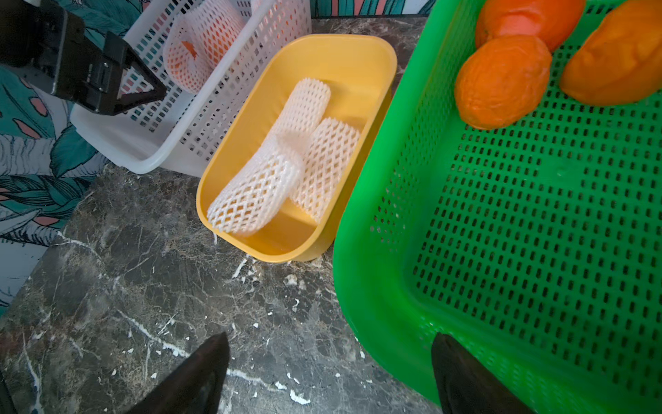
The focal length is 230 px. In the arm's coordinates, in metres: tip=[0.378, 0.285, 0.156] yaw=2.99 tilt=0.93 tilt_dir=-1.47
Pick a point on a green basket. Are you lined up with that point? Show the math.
Green basket: at (500, 239)
Spot straight below the gripper: (352, 340)
Offset right in the picture ≈ 0.114 m
Offset up in the picture ≈ 0.072 m
Picture right, in the arm's axes = (cos(yaw), sin(yaw)) = (cos(2.99), sin(2.99)) = (-0.989, 0.151)
Picture up, in the arm's axes = (-sin(yaw), cos(yaw)) = (-0.151, -0.989)
Move = offset right × picture right + offset up × picture up = 0.114 × (-0.989, 0.151) + 0.072 × (-0.151, -0.989) = (-0.124, -0.054) m
Target = tip + move = (0.378, 0.285) + (-0.124, -0.054) = (0.254, 0.231) m
Length of the move = √((-0.124)² + (-0.054)²) = 0.135 m
Lined up (within 0.02 m)? 0.135 ≥ 0.02, so no
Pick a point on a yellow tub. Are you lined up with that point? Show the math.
Yellow tub: at (352, 62)
Spot straight below the gripper: (352, 340)
Offset right in the picture ≈ 0.002 m
Offset up in the picture ≈ 0.277 m
Picture right, in the arm's axes = (cos(yaw), sin(yaw)) = (cos(2.99), sin(2.99)) = (-0.989, 0.151)
Picture up, in the arm's axes = (-sin(yaw), cos(yaw)) = (-0.151, -0.989)
Move = offset right × picture right + offset up × picture up = 0.002 × (-0.989, 0.151) + 0.277 × (-0.151, -0.989) = (-0.044, -0.274) m
Target = tip + move = (0.378, 0.285) + (-0.044, -0.274) = (0.334, 0.011) m
Length of the move = √((-0.044)² + (-0.274)²) = 0.278 m
Lined up (within 0.02 m)? 0.278 ≥ 0.02, so no
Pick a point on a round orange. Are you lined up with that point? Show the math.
Round orange: at (548, 19)
Spot straight below the gripper: (352, 340)
Offset right in the picture ≈ 0.171 m
Offset up in the picture ≈ 0.224 m
Picture right, in the arm's axes = (cos(yaw), sin(yaw)) = (cos(2.99), sin(2.99)) = (-0.989, 0.151)
Picture up, in the arm's axes = (-sin(yaw), cos(yaw)) = (-0.151, -0.989)
Move = offset right × picture right + offset up × picture up = 0.171 × (-0.989, 0.151) + 0.224 × (-0.151, -0.989) = (-0.203, -0.196) m
Target = tip + move = (0.378, 0.285) + (-0.203, -0.196) = (0.175, 0.089) m
Length of the move = √((-0.203)² + (-0.196)²) = 0.282 m
Lined up (within 0.02 m)? 0.282 ≥ 0.02, so no
